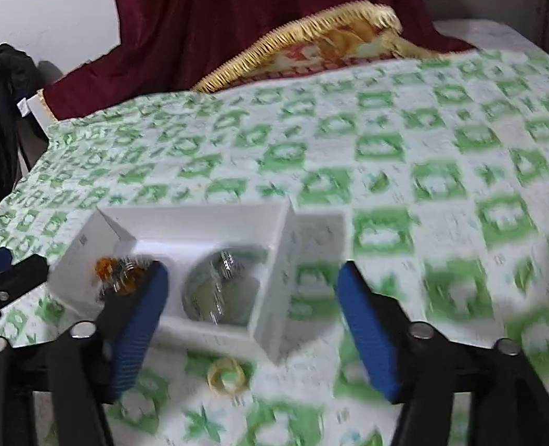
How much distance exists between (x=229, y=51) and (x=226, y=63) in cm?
2.0

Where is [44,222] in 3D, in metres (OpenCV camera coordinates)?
(-0.312, 0.008, 0.354)

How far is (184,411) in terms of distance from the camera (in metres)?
0.161

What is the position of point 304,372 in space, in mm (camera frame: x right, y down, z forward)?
(18, 84, 165)

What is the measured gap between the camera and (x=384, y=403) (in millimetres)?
139

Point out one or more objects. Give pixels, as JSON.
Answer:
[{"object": "gold ring", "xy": [226, 375]}]

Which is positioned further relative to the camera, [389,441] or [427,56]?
[427,56]

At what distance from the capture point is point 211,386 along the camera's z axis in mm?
170

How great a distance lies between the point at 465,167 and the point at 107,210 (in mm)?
311

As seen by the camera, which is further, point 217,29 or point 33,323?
point 217,29

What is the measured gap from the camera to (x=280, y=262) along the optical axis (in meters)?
0.181

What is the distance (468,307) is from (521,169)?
0.452ft

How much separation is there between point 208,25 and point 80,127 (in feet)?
1.148

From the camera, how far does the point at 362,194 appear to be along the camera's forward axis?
9.54 inches

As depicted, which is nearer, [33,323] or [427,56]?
[33,323]

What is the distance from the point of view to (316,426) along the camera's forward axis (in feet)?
0.462

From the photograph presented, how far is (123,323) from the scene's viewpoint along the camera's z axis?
77mm

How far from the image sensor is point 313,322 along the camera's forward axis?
0.185 m
